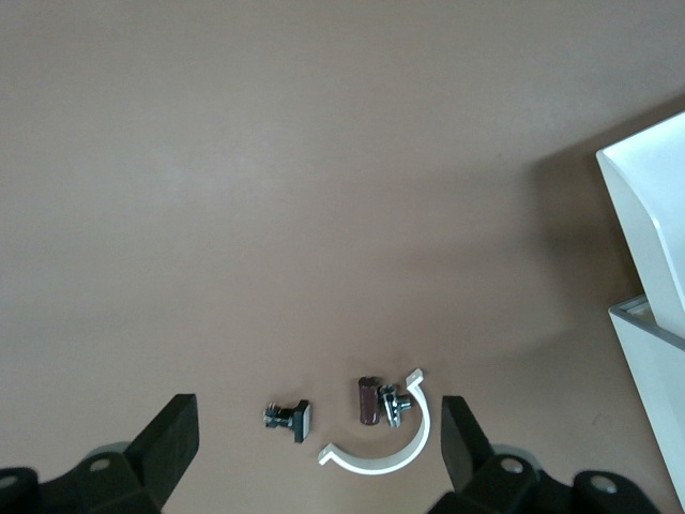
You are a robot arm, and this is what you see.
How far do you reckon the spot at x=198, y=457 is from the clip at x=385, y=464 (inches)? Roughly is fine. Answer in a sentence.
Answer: The vector from the spot at x=198, y=457 to the clip at x=385, y=464 has a length of 11 inches.
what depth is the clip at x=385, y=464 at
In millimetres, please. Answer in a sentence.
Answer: The clip at x=385, y=464 has a depth from the camera of 606 millimetres.
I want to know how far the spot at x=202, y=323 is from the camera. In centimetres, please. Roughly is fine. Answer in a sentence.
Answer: From the lens, the spot at x=202, y=323 is about 58 centimetres away.
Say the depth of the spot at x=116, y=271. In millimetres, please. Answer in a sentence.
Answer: From the viewpoint of this photo, the spot at x=116, y=271 is 567 millimetres away.
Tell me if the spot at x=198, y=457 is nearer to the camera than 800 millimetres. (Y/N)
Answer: Y
